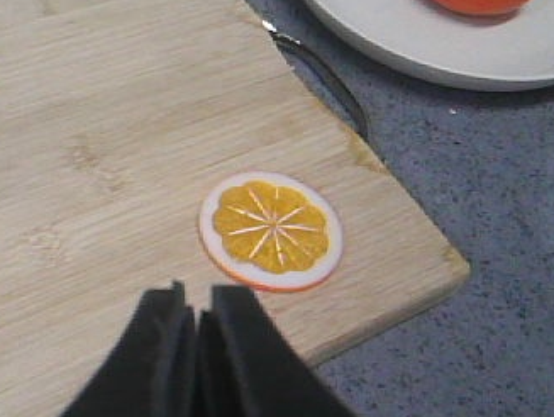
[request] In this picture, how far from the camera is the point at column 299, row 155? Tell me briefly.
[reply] The camera is separated from the point at column 299, row 155 by 36.4 centimetres.
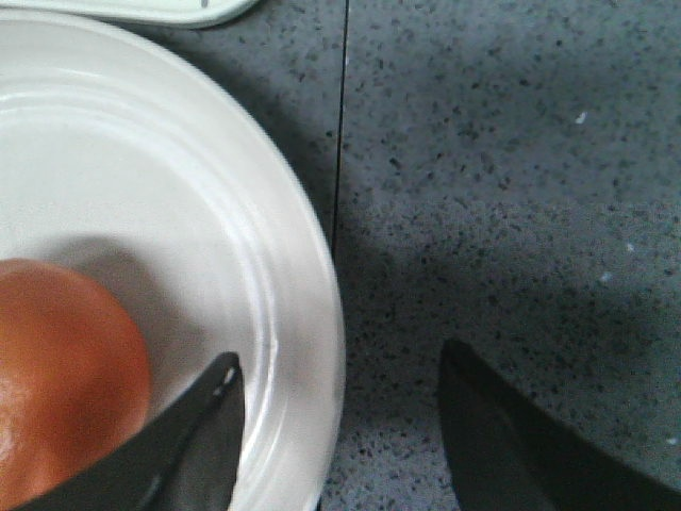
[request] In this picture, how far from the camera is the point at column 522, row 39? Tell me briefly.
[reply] The camera is separated from the point at column 522, row 39 by 17.6 centimetres.
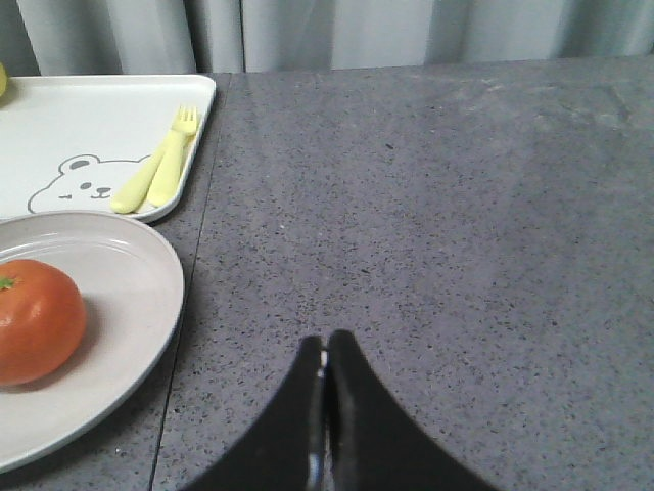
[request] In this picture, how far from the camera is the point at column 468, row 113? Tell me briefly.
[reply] The camera is separated from the point at column 468, row 113 by 54.3 centimetres.
